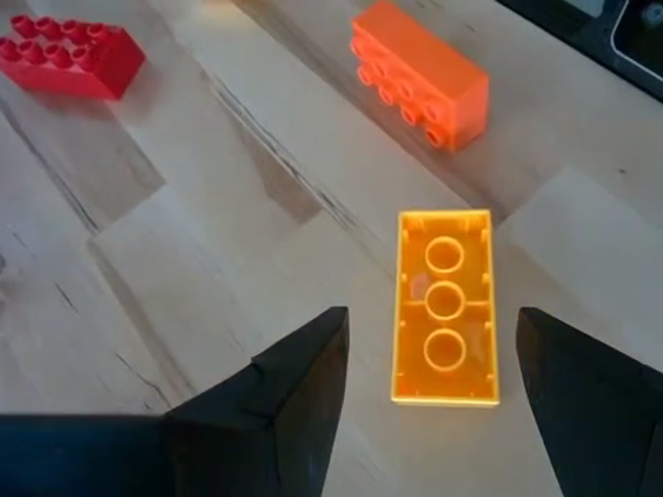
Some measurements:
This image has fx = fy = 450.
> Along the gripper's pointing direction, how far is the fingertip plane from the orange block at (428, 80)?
9.0cm more.
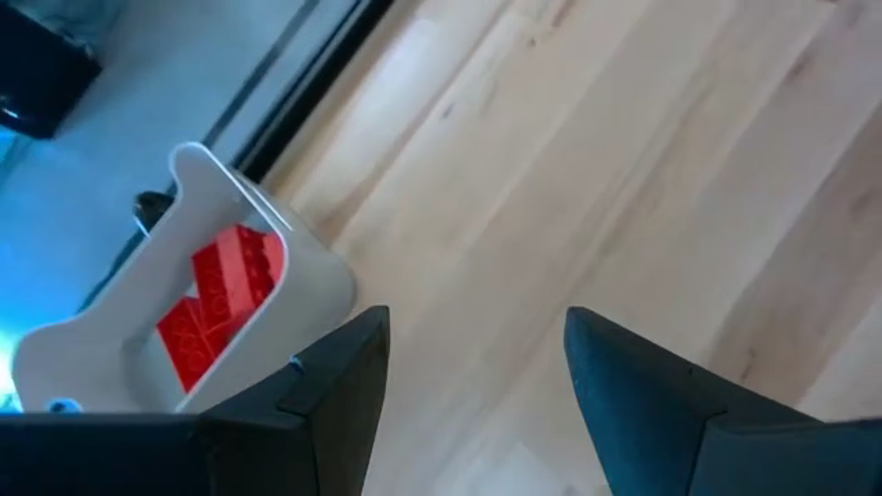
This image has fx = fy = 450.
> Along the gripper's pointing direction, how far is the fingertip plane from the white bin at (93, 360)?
18.1cm more.
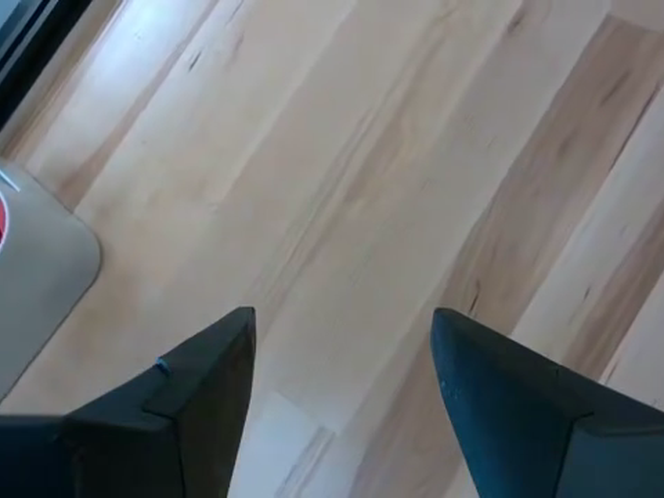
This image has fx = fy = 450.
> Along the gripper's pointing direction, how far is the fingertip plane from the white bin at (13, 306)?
11.3cm more.
